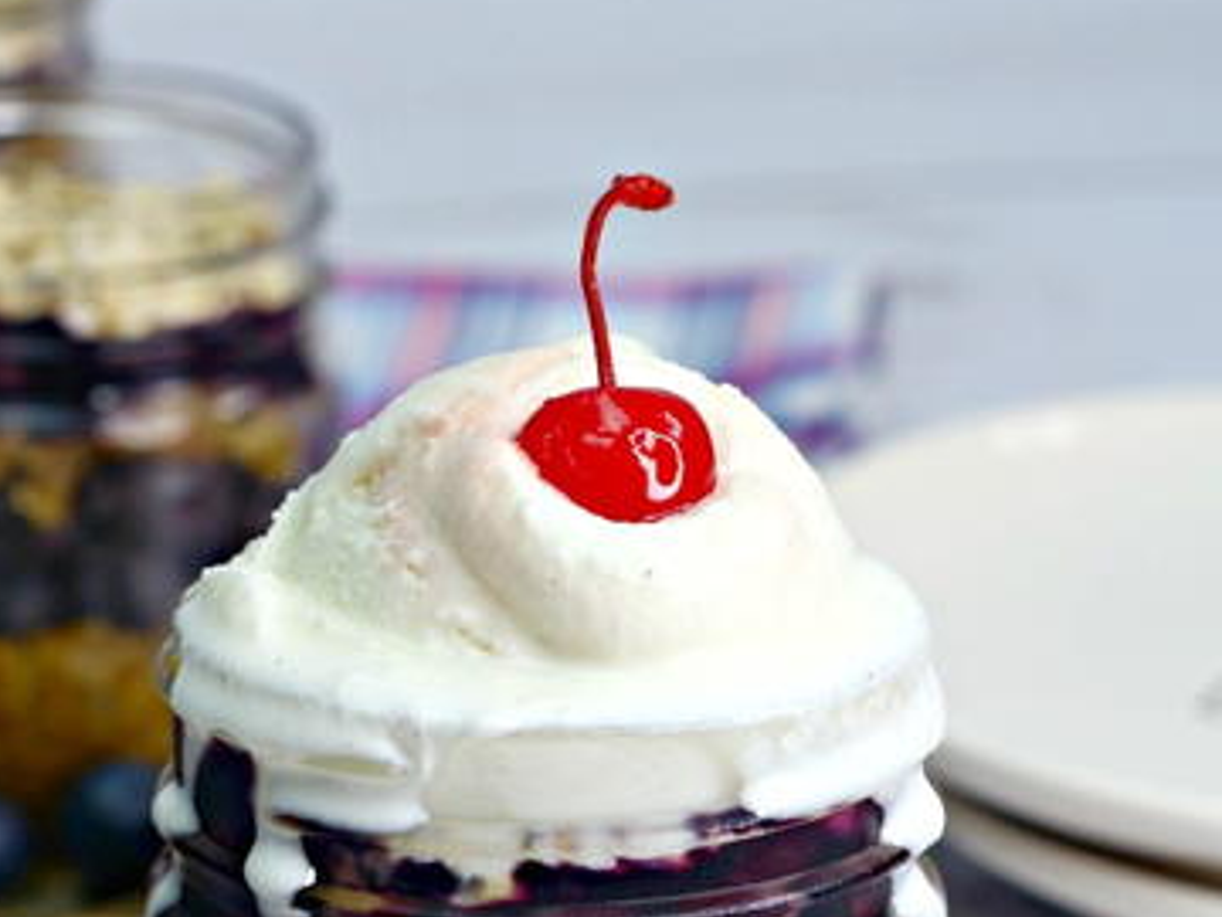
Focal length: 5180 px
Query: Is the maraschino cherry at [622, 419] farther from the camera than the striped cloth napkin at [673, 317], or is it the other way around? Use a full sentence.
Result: Comparing how far the maraschino cherry at [622, 419] and the striped cloth napkin at [673, 317] are from the camera, the farther is the striped cloth napkin.
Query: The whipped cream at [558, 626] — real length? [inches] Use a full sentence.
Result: The true length of the whipped cream at [558, 626], not its pixel size, is 3 inches.
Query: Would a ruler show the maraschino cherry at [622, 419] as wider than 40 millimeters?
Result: No
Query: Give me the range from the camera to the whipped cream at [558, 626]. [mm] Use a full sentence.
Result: The camera is separated from the whipped cream at [558, 626] by 485 millimeters.
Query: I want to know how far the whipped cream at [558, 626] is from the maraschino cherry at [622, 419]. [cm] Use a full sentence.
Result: The distance separating the whipped cream at [558, 626] and the maraschino cherry at [622, 419] is roughly 2 centimeters.
